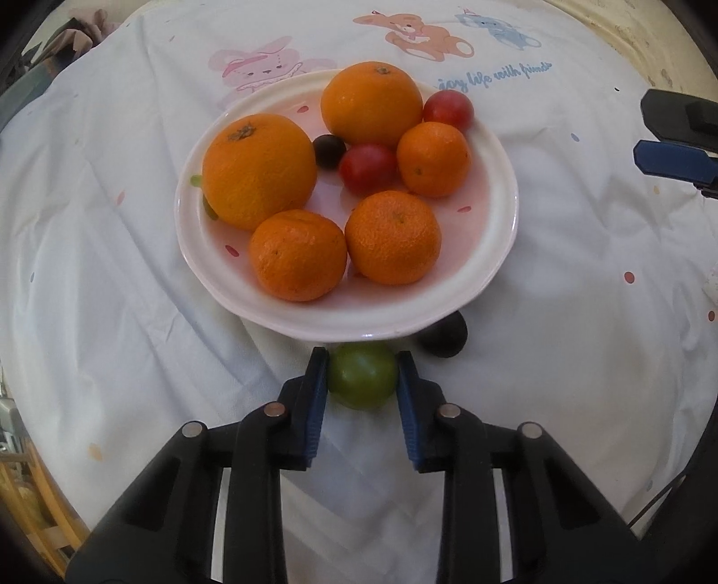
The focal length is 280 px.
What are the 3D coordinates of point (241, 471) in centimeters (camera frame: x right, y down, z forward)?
(-2.9, 4.4, 5.2)

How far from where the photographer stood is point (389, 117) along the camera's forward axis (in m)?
0.13

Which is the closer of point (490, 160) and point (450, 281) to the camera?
point (450, 281)

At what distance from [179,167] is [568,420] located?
29.2 cm

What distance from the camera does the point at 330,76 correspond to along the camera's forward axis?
16.4cm

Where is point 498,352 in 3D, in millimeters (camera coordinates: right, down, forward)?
(70, 33, 126)

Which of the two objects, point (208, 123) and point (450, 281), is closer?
point (450, 281)

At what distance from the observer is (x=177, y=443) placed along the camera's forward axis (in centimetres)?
5.7

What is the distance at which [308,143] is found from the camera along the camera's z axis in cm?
12.5

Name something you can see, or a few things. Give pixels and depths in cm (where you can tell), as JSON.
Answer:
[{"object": "plate", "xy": [494, 252], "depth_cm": 12.2}, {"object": "dark fruit", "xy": [442, 339], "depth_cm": 11.9}, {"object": "green fruit", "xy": [362, 376], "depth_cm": 10.4}, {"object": "white cloth", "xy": [112, 270]}]

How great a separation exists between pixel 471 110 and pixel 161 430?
25.0cm

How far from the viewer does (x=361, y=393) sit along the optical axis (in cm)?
10.4

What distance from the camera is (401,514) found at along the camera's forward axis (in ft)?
0.33

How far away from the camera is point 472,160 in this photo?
0.15 m

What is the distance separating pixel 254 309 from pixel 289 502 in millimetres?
91

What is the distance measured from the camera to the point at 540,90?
0.19 metres

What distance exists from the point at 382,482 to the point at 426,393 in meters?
0.06
